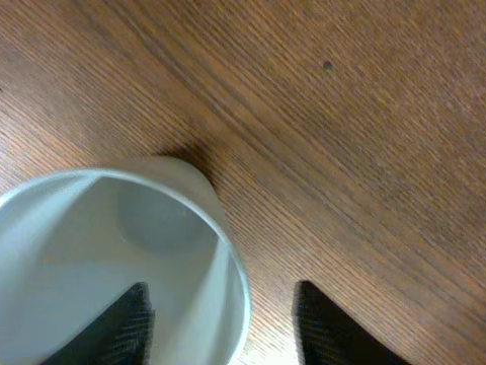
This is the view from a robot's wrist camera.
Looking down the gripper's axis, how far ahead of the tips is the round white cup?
56 mm

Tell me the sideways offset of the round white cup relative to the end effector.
left 60 mm

